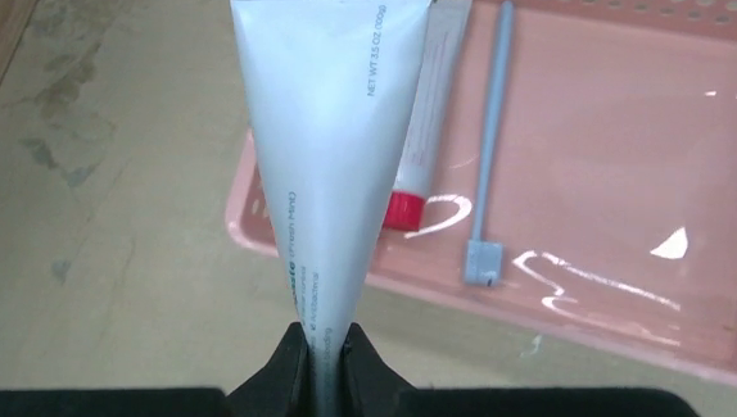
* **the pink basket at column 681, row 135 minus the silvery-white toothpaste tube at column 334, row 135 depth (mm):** 230
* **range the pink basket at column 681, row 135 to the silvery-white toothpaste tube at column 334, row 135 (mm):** 304
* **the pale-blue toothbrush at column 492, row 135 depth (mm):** 356
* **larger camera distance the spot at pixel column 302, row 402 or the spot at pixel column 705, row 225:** spot at pixel column 705, row 225
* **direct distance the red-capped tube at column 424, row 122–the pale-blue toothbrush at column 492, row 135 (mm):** 45
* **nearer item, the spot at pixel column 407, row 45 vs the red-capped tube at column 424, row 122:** spot at pixel column 407, row 45
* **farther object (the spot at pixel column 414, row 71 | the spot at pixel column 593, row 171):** spot at pixel column 593, row 171
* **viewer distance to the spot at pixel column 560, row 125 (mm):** 359
